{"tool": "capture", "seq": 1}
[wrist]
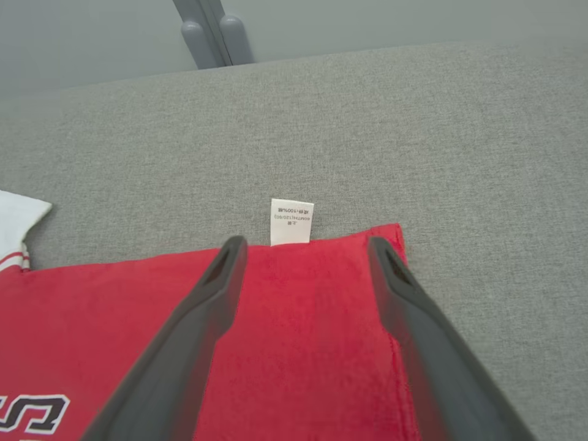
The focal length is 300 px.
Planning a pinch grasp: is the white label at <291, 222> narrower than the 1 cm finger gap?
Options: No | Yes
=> No
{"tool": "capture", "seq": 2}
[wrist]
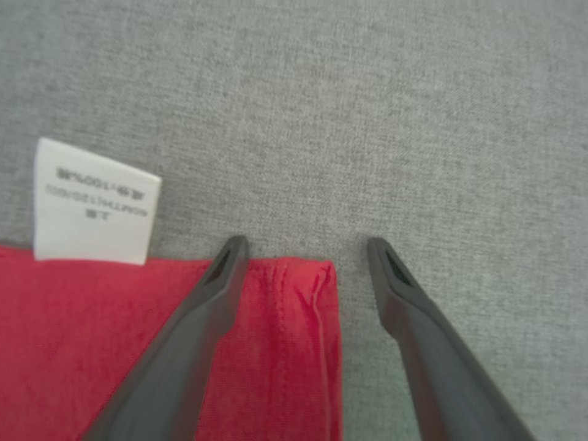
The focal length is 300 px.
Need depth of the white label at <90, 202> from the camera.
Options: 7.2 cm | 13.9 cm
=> 7.2 cm
